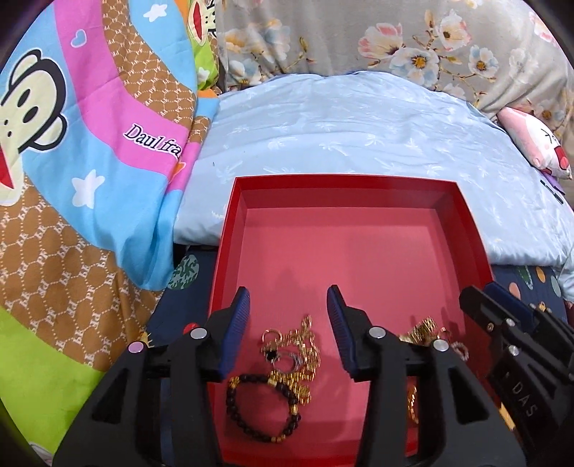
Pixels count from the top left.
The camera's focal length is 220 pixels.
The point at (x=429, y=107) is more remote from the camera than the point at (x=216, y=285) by 40.5cm.
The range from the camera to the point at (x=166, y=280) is 24.0cm.
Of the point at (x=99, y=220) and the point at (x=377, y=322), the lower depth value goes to the point at (x=377, y=322).
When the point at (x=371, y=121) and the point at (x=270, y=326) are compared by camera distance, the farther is the point at (x=371, y=121).
